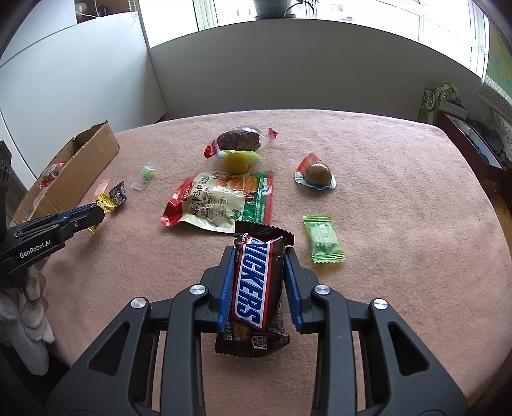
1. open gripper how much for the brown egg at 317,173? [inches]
around 1.0 inches
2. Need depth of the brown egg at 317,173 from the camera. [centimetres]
around 17.1 centimetres
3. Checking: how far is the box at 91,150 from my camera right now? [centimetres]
around 22.7 centimetres
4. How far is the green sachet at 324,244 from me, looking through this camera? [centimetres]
around 13.3 centimetres
